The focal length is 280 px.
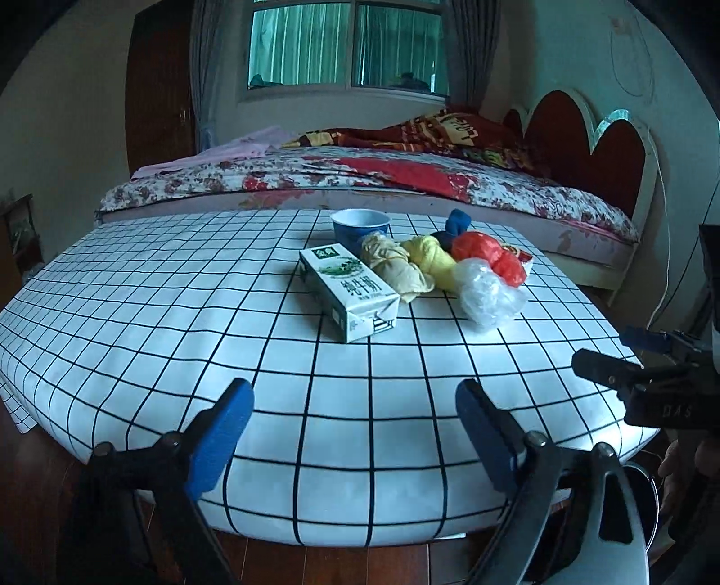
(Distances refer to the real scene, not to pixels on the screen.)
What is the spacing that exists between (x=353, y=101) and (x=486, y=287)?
193.0 cm

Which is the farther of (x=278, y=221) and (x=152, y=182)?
(x=152, y=182)

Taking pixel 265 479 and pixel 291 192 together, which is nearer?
pixel 265 479

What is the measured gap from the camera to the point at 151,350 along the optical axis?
211 millimetres

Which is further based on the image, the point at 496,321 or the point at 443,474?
the point at 496,321

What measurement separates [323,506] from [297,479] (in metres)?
0.02

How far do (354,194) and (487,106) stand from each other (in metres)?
1.78

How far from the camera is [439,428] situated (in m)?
0.17

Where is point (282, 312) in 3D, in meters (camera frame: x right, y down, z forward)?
(-0.070, 0.006, 0.271)

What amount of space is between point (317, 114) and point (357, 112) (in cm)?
28.1

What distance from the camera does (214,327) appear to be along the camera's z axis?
0.800ft

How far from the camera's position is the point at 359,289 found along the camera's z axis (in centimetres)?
23.7

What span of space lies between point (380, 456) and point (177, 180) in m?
0.77

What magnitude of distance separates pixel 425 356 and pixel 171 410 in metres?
0.21

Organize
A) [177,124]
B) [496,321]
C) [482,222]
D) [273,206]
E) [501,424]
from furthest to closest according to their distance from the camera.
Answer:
[177,124] > [273,206] > [482,222] > [496,321] > [501,424]

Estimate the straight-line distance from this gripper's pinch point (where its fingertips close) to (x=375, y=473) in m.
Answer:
0.07

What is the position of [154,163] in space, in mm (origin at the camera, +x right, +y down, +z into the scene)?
(-1688, -1222, 1664)

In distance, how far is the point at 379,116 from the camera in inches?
62.65

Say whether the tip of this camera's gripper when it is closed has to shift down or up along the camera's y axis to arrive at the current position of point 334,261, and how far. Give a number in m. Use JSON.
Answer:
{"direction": "up", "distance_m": 0.082}

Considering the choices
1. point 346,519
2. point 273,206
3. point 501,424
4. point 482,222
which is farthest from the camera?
point 273,206

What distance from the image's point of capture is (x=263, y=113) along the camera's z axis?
156.4 centimetres

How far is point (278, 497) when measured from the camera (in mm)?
130

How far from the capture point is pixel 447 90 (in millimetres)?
1516

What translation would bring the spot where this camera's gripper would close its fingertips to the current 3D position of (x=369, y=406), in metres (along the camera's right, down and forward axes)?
(0.013, 0.036, 0.054)

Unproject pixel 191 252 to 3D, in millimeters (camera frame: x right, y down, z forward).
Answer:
(-252, -85, 377)

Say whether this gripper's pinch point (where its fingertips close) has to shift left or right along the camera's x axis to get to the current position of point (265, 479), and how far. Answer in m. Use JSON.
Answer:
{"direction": "left", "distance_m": 0.052}

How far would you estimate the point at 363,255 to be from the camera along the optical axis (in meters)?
0.31
